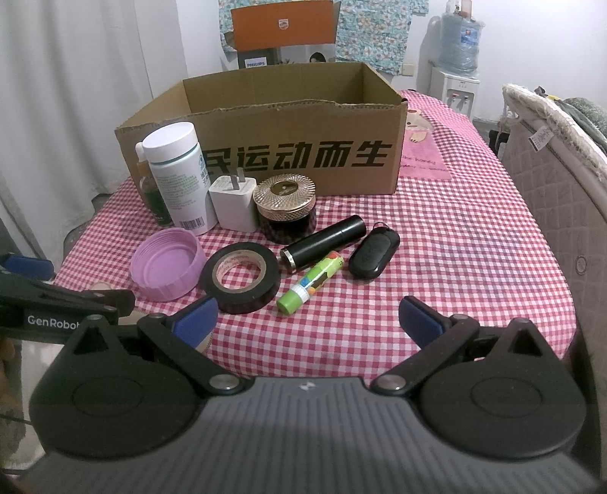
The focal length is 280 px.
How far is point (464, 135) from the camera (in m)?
0.395
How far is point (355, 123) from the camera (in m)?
0.217
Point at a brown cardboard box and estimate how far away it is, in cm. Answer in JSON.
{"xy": [327, 122], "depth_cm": 21.6}
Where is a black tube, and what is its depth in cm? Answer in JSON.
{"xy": [310, 249], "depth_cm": 21.4}
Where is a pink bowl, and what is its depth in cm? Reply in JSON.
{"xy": [167, 263], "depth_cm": 22.8}
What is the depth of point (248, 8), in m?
0.886
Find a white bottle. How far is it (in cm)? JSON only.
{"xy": [171, 148], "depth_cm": 18.0}
